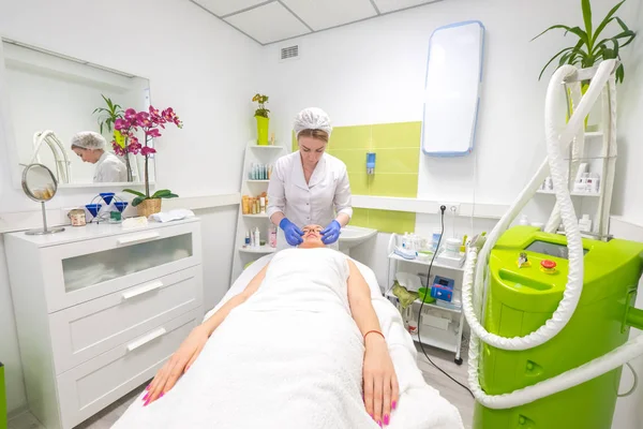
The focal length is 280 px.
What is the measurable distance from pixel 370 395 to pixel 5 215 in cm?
172

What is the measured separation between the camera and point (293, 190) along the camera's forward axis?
1748 mm

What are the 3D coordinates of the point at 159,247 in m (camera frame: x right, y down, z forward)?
(-0.96, 0.19, 1.67)

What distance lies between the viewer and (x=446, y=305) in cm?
185

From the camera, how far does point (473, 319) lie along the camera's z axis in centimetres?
79

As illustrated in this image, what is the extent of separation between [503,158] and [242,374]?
2006mm

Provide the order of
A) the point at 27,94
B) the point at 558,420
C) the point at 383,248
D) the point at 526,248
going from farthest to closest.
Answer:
the point at 383,248, the point at 27,94, the point at 526,248, the point at 558,420

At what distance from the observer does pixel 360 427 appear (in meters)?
0.58

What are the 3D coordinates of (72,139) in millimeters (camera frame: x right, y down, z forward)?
(-1324, -396, 1505)

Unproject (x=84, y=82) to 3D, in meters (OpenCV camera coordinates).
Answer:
(-1.29, -0.72, 1.54)

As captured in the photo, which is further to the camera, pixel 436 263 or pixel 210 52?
pixel 210 52

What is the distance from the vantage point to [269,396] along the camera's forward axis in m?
0.57

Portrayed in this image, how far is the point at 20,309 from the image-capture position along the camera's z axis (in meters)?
1.32

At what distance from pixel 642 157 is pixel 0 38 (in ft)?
9.34

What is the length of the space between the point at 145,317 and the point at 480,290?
1.59m

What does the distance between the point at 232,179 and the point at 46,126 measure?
49.0 inches

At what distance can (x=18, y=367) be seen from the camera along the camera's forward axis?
1397mm

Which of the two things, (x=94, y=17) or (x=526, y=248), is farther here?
(x=94, y=17)

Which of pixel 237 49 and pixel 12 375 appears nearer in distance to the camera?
pixel 12 375

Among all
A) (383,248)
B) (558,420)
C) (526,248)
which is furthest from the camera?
(383,248)

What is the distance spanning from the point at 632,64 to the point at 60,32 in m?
2.88

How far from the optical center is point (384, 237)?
7.62ft

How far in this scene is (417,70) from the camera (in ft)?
6.81
